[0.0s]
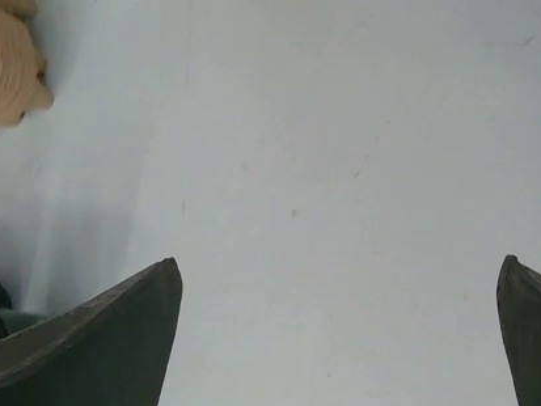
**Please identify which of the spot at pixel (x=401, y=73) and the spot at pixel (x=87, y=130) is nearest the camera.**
The spot at pixel (x=401, y=73).

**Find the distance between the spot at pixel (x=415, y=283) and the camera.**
39.1 centimetres.

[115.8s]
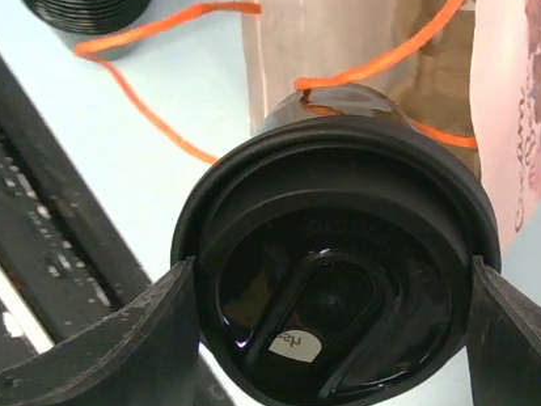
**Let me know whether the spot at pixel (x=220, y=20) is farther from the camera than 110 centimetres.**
No.

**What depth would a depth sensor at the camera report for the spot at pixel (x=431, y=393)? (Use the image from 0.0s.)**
37.4 centimetres.

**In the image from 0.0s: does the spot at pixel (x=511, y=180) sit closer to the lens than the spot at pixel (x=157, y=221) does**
Yes.

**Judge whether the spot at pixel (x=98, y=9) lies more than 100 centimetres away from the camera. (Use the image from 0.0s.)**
No.

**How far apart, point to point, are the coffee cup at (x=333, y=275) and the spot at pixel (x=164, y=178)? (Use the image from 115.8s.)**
35.0 centimetres.

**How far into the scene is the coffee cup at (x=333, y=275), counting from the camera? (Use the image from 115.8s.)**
13.7 centimetres.

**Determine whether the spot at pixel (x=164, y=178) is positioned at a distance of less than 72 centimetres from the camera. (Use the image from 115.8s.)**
Yes.

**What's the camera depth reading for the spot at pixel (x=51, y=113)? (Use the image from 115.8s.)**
46.2 centimetres.

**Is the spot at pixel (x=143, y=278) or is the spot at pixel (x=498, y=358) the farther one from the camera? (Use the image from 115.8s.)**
The spot at pixel (x=143, y=278).

